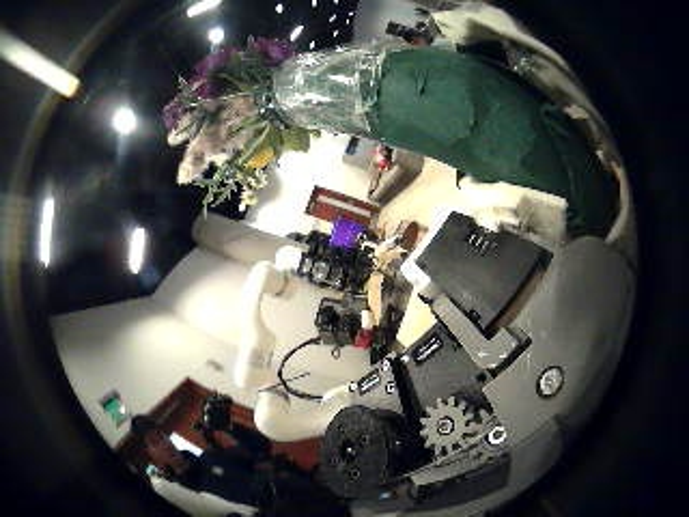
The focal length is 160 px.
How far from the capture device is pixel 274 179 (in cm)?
389.4

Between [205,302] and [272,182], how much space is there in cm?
337.0

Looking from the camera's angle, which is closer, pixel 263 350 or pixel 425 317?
pixel 263 350

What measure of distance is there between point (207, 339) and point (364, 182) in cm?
469.9

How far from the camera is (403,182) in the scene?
305.5 cm

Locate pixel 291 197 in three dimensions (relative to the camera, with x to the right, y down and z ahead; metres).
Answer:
(-1.247, -1.490, 4.000)

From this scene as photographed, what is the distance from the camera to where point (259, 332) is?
312 millimetres

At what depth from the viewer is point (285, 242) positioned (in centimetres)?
244.4

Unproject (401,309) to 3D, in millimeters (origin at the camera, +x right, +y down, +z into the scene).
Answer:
(816, 722, 2004)

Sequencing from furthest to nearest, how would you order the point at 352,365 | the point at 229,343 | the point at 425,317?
1. the point at 352,365
2. the point at 229,343
3. the point at 425,317

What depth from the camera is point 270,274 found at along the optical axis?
364mm

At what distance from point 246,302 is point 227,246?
2514 mm

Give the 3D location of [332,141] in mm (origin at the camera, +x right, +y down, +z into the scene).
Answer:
(-196, -3152, 3950)

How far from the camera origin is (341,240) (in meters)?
2.165

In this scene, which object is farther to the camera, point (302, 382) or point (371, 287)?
point (302, 382)

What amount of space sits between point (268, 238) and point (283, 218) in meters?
1.747

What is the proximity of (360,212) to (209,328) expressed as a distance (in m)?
4.131

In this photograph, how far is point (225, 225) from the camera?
7.459ft

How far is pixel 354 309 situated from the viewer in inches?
11.44

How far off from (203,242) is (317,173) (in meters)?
3.168

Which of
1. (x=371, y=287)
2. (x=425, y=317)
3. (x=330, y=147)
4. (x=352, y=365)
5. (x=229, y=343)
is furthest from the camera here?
(x=330, y=147)

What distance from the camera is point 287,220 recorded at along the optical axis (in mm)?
4009

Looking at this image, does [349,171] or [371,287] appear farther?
[349,171]
